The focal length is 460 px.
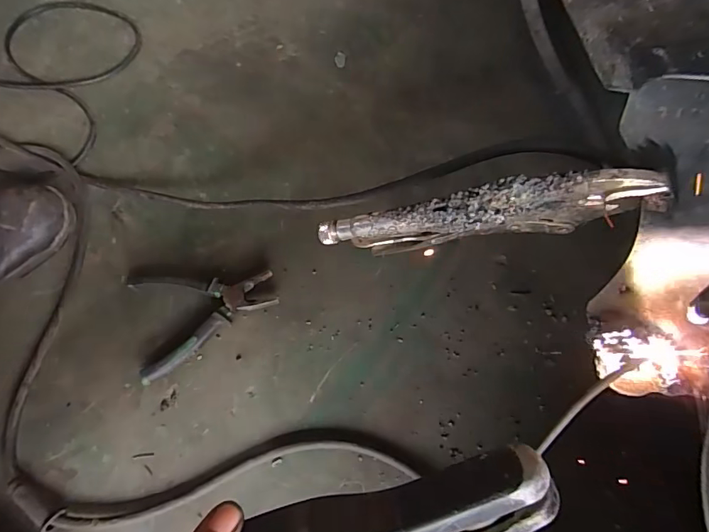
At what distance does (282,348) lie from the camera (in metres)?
0.523

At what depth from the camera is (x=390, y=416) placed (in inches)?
19.35

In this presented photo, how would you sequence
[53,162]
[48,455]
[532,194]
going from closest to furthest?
[532,194] → [48,455] → [53,162]

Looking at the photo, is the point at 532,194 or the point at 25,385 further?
the point at 25,385

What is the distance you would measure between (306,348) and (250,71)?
0.427 meters

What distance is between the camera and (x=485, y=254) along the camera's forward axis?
56.3cm

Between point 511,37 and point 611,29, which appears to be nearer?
point 611,29

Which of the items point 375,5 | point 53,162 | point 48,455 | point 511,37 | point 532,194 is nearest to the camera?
point 532,194

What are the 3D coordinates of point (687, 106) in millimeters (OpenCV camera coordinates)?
(185, -88, 254)

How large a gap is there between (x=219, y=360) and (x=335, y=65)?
456 millimetres

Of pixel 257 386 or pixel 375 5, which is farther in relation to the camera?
pixel 375 5

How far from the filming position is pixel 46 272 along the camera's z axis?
55.4 cm

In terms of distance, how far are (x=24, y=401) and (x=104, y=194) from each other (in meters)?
0.260

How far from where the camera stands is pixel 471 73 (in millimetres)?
665

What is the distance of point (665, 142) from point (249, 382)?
43.1 cm

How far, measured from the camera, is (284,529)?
0.233 meters

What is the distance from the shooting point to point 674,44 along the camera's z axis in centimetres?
23.3

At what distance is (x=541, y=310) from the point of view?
539 millimetres

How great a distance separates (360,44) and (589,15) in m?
0.474

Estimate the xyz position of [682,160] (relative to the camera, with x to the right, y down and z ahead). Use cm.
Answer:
(17.8, -5.7, 24.9)

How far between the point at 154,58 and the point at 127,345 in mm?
439

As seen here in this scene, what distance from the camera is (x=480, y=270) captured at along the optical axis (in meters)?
0.557

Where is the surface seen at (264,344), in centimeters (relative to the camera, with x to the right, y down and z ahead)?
(-10.3, 8.9, 52.5)
